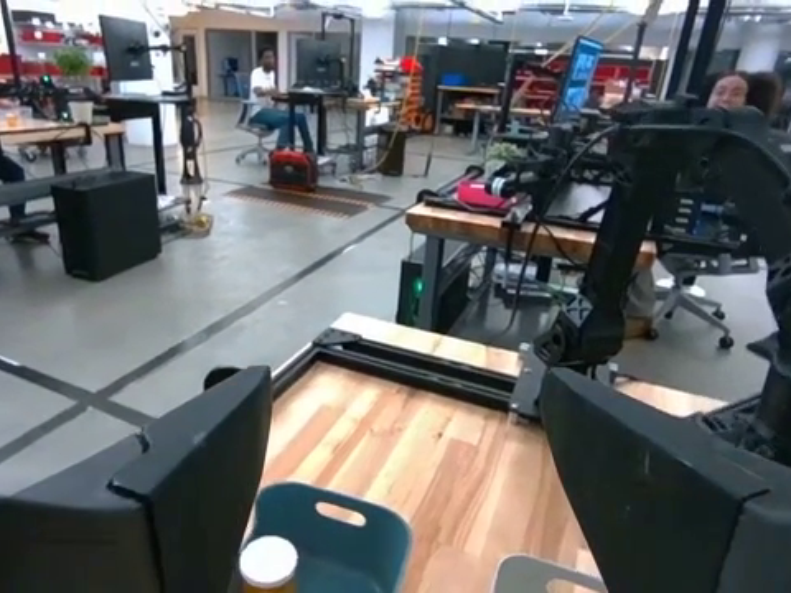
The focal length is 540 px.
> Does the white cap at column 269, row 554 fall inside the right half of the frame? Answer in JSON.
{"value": "no"}
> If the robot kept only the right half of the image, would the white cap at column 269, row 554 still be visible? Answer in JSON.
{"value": "no"}
